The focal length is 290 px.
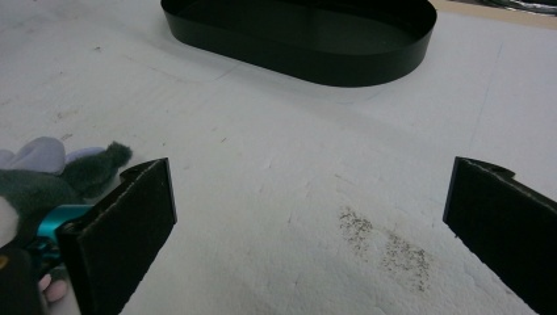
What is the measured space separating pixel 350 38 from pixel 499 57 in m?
0.132

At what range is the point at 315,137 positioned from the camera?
0.202 m

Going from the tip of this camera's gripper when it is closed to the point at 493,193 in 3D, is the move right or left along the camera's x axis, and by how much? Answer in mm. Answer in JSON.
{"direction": "right", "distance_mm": 46}

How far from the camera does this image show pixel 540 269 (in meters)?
0.063

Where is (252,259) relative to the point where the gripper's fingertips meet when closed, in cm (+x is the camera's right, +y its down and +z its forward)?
(-2.2, 4.6, 3.5)

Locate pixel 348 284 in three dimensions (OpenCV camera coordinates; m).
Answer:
(0.034, 0.061, 0.136)

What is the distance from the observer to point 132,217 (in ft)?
0.232

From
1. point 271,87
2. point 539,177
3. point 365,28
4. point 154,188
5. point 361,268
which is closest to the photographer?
point 154,188

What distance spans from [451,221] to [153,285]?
5.35 inches

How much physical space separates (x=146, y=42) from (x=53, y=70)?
0.315ft

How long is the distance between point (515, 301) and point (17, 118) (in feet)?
1.184

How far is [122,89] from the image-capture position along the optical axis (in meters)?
0.258

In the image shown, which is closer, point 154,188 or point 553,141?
point 154,188

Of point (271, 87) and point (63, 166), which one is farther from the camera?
point (271, 87)

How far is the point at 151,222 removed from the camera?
7.9 cm

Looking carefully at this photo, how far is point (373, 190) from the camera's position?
0.169 metres

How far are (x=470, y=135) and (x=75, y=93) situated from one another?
1.071 feet

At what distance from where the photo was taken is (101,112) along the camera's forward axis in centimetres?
23.9

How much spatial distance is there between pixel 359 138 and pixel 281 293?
0.114 metres

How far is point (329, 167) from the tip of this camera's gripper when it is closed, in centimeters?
7.5

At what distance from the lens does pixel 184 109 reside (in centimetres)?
23.3

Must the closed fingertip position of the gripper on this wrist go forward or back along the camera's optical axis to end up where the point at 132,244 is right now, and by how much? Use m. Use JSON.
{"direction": "back", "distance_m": 0.043}

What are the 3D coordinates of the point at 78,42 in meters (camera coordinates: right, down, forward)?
(-0.232, -0.133, 0.329)

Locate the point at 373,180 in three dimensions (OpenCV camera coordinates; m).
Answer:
(0.058, 0.014, 0.174)

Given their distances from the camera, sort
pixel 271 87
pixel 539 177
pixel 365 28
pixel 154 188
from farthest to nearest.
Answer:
pixel 365 28, pixel 271 87, pixel 539 177, pixel 154 188

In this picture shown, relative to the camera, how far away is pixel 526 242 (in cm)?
6.5

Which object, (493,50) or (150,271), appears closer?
(150,271)
